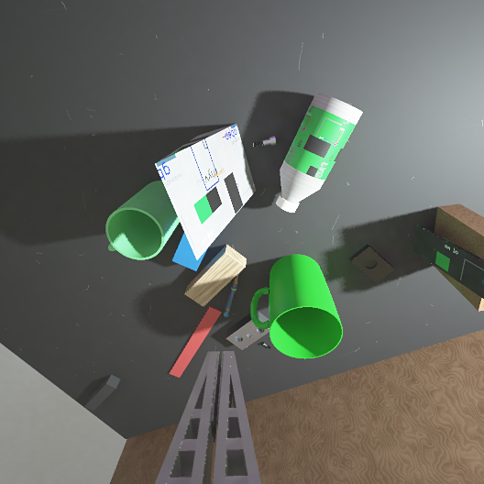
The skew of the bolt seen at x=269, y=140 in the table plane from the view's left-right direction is 13°.
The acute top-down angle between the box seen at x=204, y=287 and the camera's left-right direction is 50°.
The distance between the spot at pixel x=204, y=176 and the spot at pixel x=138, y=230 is 163 mm.
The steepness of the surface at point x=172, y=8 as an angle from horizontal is 0°.
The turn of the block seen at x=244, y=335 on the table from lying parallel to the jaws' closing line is 45°.
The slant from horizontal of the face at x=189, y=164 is 72°.
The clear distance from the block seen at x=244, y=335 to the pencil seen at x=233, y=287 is 27 mm.
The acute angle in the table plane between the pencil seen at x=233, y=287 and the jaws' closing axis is 75°.
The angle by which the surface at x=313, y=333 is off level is 89°.
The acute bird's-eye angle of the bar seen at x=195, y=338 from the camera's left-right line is 63°.
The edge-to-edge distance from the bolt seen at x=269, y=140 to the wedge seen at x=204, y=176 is 15 mm.
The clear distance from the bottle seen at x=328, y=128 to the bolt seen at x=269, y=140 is 21 mm.
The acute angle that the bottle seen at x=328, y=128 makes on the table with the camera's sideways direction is 68°.
